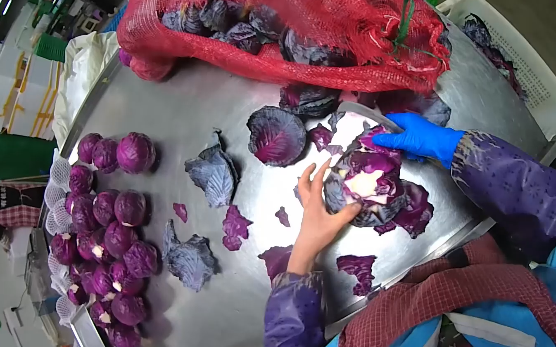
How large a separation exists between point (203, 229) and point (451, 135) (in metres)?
0.530

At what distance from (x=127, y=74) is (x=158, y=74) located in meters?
0.264

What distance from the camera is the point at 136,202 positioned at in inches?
23.44

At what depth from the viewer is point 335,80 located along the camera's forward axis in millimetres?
381

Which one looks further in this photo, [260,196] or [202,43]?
[260,196]

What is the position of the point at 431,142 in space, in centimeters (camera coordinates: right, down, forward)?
(20.4, -4.5, 29.6)

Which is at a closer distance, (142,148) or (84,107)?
(142,148)

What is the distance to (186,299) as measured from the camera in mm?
565

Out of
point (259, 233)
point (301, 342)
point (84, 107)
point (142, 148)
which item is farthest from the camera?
point (84, 107)

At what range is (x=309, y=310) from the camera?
318 millimetres

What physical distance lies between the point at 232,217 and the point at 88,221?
18.57 inches

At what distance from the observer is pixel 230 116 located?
1.851 feet

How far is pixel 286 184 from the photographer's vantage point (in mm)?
503

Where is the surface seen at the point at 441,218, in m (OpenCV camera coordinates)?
(0.295, 0.078, 0.390)

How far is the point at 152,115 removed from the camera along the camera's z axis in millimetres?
680

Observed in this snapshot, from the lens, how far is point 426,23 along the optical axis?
1.119 feet

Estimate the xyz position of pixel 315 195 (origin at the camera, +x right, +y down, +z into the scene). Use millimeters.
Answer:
(56, 33, 383)

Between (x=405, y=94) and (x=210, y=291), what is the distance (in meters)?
0.599

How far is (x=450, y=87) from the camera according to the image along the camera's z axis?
1.322 feet

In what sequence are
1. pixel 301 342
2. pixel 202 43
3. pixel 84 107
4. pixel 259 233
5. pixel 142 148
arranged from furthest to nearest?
pixel 84 107, pixel 142 148, pixel 259 233, pixel 202 43, pixel 301 342

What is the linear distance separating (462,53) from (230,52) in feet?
1.538

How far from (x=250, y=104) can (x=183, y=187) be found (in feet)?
0.842
